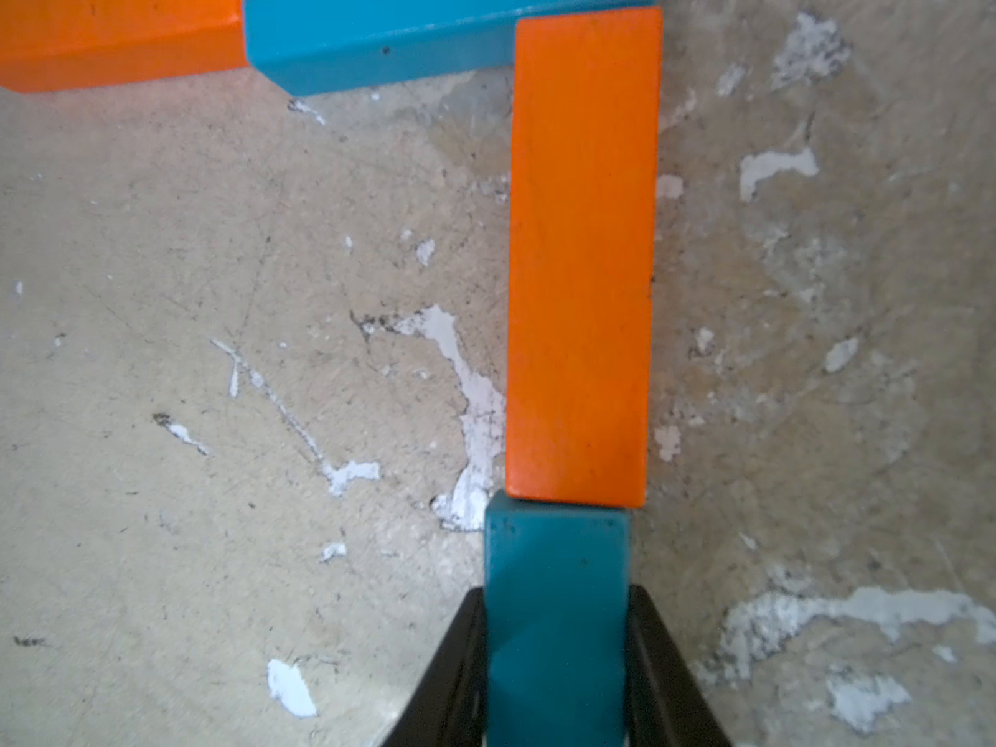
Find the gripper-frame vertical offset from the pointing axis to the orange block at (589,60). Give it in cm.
10.2 centimetres up.
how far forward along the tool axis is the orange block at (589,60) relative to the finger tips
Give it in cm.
3.4 centimetres.
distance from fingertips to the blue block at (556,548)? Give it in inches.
0.8 inches.
